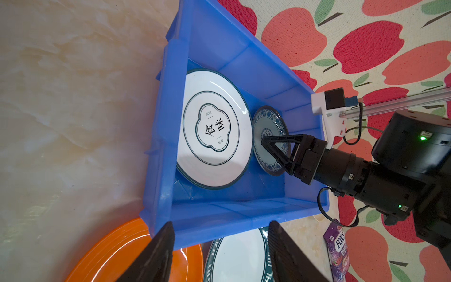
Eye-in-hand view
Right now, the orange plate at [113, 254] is 14.2 cm from the gripper tips.
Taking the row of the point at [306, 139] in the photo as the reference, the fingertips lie below it.
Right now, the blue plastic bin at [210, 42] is 22.9 cm from the gripper tips.
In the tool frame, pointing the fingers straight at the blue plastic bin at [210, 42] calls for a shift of 1.4 cm left and 10.1 cm up.
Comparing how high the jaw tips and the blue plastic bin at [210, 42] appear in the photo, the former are lower.
